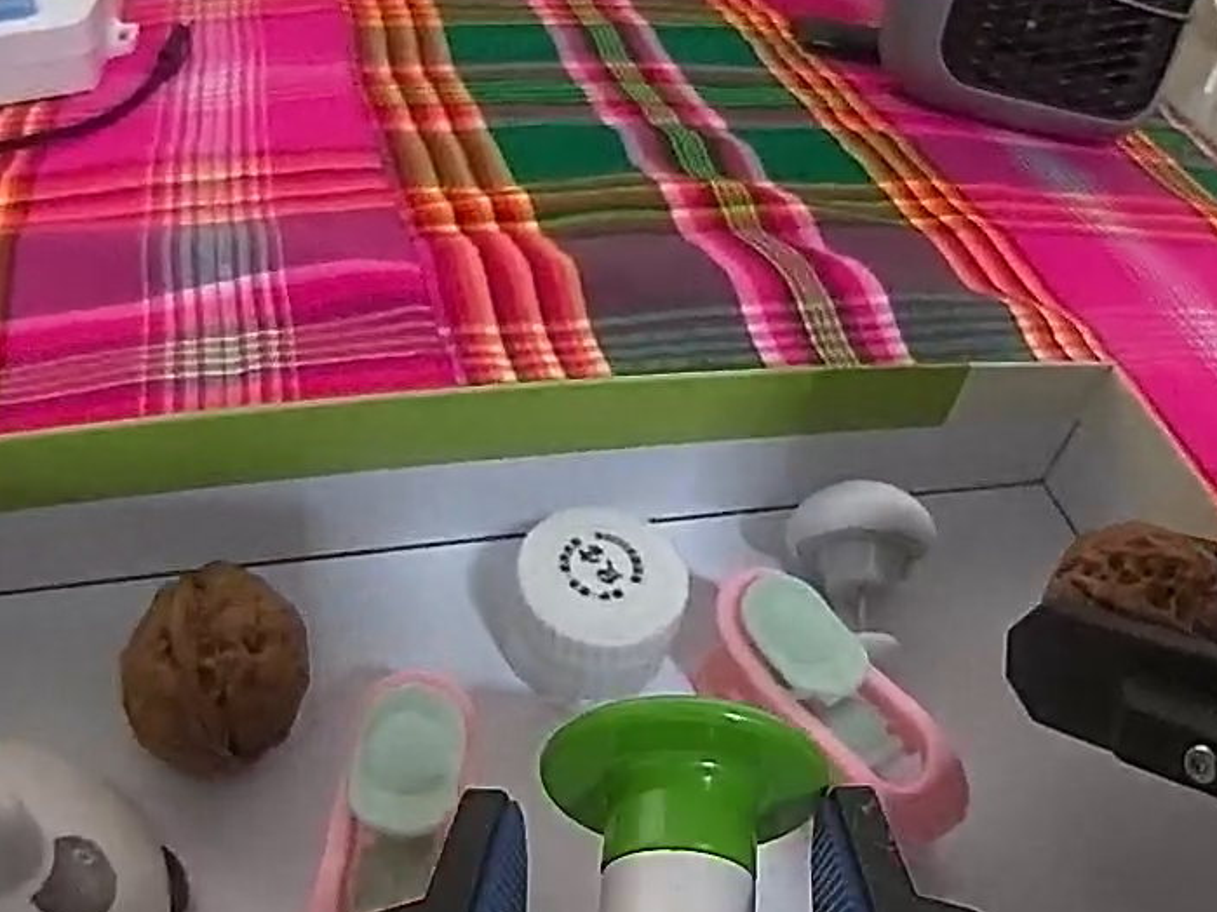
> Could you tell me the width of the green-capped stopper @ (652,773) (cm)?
1.6 cm
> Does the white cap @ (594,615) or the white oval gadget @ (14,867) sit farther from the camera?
the white cap
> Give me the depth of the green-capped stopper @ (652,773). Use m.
0.113 m
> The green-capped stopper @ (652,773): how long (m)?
0.032 m
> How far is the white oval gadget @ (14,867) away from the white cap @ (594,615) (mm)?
88 mm
